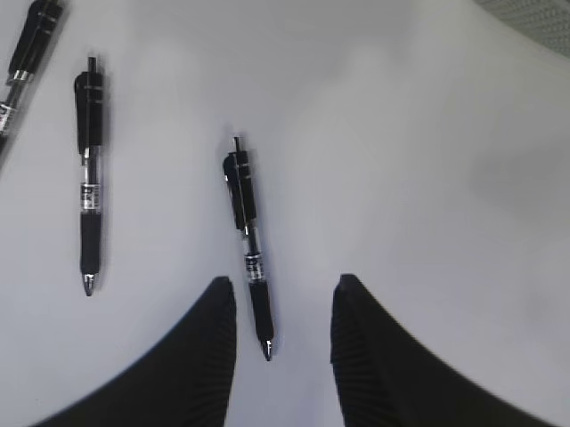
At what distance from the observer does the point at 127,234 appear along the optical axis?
0.280 m

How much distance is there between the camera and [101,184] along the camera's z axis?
0.273 m

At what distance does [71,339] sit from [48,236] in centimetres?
7.1

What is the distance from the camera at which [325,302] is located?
0.289 m

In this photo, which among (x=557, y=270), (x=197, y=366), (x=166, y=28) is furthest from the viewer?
(x=557, y=270)

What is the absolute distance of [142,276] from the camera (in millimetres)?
285

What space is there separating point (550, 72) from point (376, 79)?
106mm

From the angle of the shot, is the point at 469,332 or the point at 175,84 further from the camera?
the point at 469,332

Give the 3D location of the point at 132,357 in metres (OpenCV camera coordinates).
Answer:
(-0.103, 0.108, 0.295)

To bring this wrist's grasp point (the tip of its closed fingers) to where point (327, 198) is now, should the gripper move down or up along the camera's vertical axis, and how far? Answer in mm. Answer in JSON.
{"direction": "up", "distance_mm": 24}

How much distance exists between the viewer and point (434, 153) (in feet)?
0.898

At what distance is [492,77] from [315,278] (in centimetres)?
16.5

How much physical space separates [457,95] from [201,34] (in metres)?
0.159

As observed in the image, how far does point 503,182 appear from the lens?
0.908 ft

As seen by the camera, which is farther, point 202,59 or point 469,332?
point 469,332

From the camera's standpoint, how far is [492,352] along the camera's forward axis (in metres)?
0.294

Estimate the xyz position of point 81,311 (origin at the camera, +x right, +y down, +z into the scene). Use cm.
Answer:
(-13.5, 7.6, 29.0)

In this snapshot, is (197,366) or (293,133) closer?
(197,366)

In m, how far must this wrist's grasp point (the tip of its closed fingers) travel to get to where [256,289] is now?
0.159

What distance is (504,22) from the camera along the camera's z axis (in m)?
0.261

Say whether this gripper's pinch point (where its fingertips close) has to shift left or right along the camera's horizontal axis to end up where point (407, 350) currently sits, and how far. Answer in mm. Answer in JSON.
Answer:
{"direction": "right", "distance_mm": 23}

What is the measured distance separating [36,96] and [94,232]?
89 mm

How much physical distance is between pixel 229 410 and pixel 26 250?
6.73 inches

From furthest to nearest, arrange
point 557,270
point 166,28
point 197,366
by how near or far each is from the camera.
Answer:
point 557,270 → point 166,28 → point 197,366

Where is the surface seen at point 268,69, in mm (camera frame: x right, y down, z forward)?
(-11, -77, 265)

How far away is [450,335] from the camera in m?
0.292

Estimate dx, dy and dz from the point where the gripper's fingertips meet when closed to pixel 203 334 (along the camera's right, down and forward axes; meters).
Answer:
(-0.015, 0.002, -0.035)
